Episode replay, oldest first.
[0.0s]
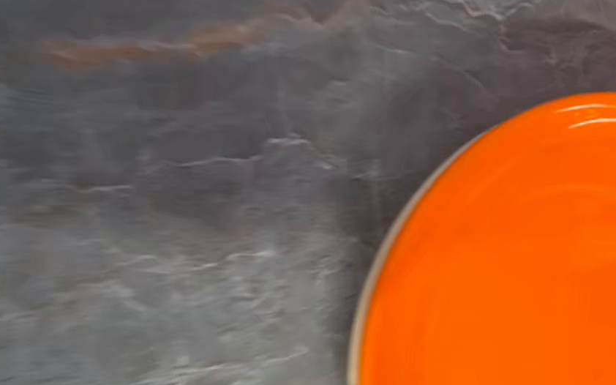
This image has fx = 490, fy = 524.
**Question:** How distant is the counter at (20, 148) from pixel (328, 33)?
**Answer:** 8.9 centimeters

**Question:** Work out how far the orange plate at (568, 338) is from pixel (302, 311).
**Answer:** 9.2 centimeters

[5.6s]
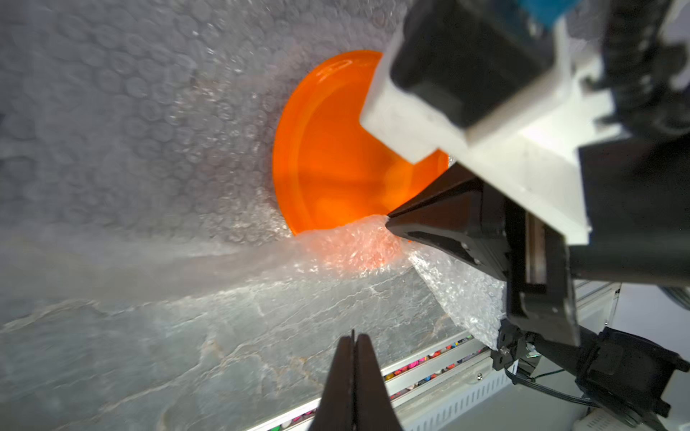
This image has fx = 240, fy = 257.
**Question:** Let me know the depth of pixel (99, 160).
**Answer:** 13.4 centimeters

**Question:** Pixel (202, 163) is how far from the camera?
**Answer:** 15.6 centimeters

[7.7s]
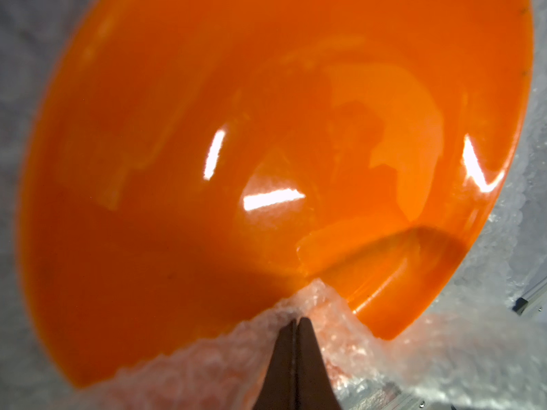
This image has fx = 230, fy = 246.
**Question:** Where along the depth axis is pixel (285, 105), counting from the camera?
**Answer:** 6.2 centimeters

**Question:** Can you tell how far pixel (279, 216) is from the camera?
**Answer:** 7.7 centimeters

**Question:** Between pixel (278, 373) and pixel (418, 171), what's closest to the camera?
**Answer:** Pixel (278, 373)

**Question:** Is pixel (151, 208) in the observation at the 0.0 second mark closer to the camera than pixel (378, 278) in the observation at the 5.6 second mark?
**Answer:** Yes

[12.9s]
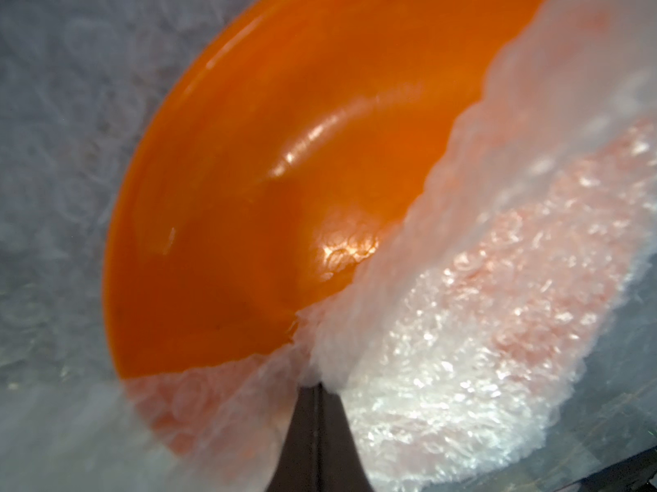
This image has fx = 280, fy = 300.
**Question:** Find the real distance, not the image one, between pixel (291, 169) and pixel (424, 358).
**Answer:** 8.0 centimeters

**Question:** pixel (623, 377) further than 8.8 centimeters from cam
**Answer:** Yes

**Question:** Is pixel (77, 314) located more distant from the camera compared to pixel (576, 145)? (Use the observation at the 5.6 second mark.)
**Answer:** Yes

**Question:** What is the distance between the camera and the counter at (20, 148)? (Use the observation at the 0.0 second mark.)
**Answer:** 14.4 centimeters

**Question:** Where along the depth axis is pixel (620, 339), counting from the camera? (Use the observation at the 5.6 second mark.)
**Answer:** 28.0 centimeters

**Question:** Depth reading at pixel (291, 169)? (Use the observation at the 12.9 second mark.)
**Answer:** 7.1 centimeters

